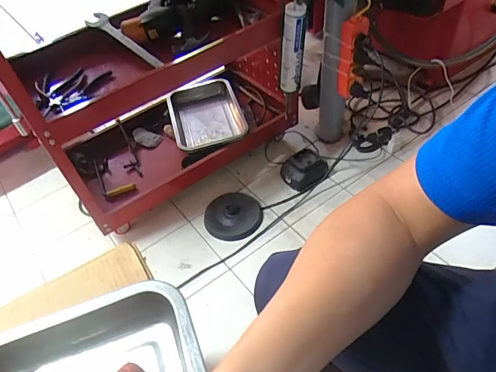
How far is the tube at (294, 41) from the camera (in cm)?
94.4
